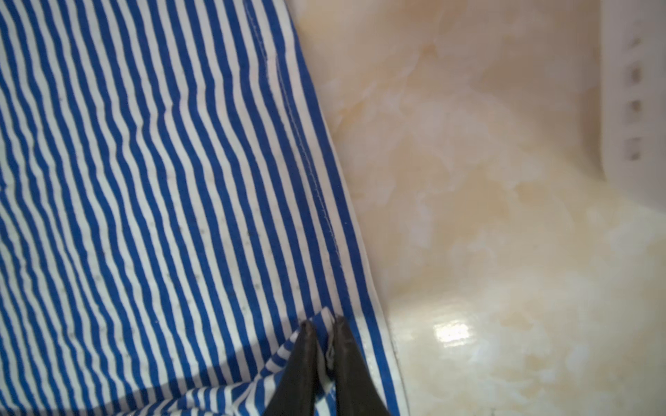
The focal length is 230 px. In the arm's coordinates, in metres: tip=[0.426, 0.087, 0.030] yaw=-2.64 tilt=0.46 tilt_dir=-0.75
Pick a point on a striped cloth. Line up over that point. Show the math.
Striped cloth: pixel (162, 180)
Going straight down, the gripper lands at: (326, 311)
Offset right in the picture ≈ -0.082 m
Offset up in the picture ≈ 0.057 m
Picture right, in the arm's axes = (cos(yaw), sin(yaw)) = (cos(-2.64), sin(-2.64)) = (-0.877, -0.481)
Picture up, in the arm's axes = (-sin(yaw), cos(yaw)) = (0.481, -0.877)
Move = offset right · picture right + offset up · picture up = -0.082 · (-0.877, -0.481) + 0.057 · (0.481, -0.877) = (0.099, -0.011) m
New position = tip + move = (0.426, 0.087) + (0.099, -0.011) = (0.525, 0.076) m
Length of the move = √(0.099² + (-0.011)²) = 0.100 m
Lined up before moving (within 0.02 m)? 0.100 ≥ 0.02, so no
